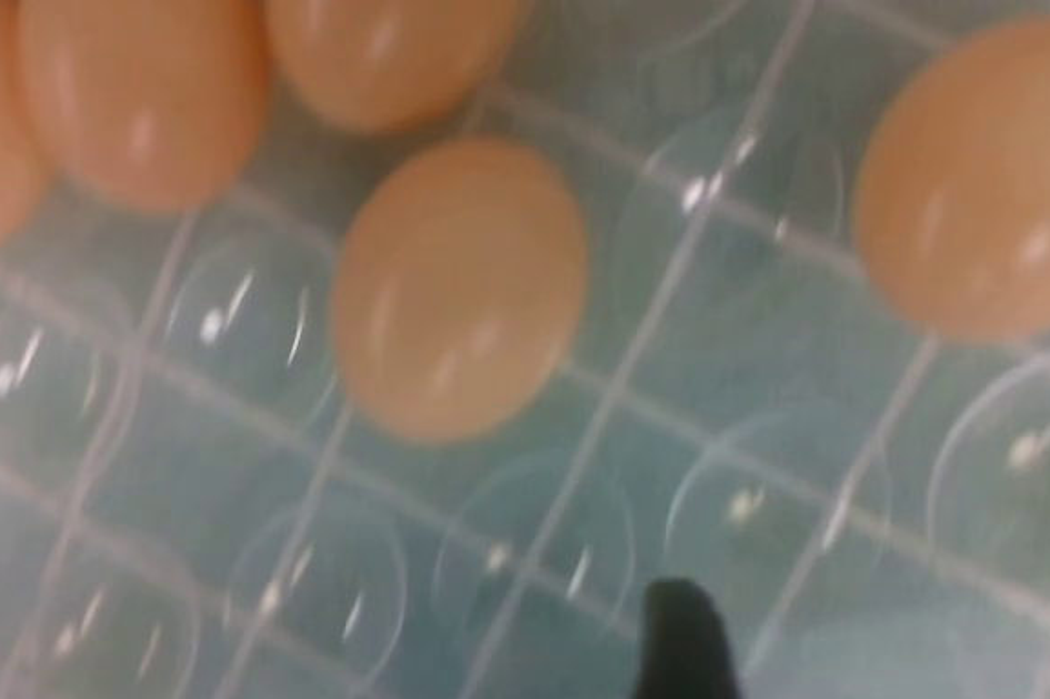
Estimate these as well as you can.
Question: Find the depth of the egg located at (x=461, y=273). (in millimetres)
Answer: 183 mm

Question: The egg located at (x=461, y=273): how wide? (in millimetres)
Answer: 42 mm

